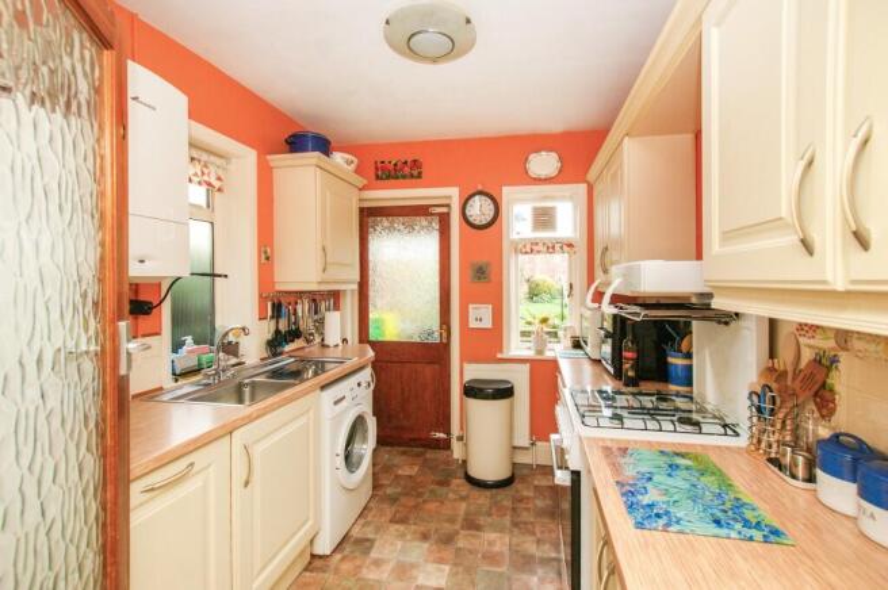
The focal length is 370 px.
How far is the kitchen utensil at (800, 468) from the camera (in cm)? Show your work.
Endpoints: (801, 450), (801, 482)
Real size: about 7.5 cm
Size in pixels = 482 - 450 = 32 px
Depth = focal length * real size / size in pixels = 370 * 7.5 / 32 = 86.7 cm
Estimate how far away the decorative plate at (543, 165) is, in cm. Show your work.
Endpoints: (524, 165), (562, 165)
Real size: about 27.5 cm
Size in pixels = 562 - 524 = 38 px
Depth = focal length * real size / size in pixels = 370 * 27.5 / 38 = 267.8 cm
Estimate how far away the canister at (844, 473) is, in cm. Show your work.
Endpoints: (845, 432), (845, 515)
Real size: about 17.2 cm
Size in pixels = 515 - 432 = 83 px
Depth = focal length * real size / size in pixels = 370 * 17.2 / 83 = 76.7 cm
